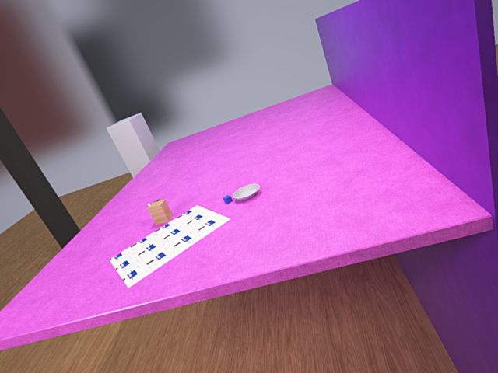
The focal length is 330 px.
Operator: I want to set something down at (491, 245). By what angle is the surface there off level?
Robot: 90 degrees
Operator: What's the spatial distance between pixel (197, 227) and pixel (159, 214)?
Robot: 17.0cm
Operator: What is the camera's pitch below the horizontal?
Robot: 21 degrees
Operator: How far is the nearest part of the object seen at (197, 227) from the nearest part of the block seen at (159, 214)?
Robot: 0.8cm
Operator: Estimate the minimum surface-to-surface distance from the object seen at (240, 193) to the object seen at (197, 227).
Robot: 6.6cm
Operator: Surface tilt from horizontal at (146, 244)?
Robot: 0 degrees
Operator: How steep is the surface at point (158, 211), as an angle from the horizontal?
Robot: 90 degrees
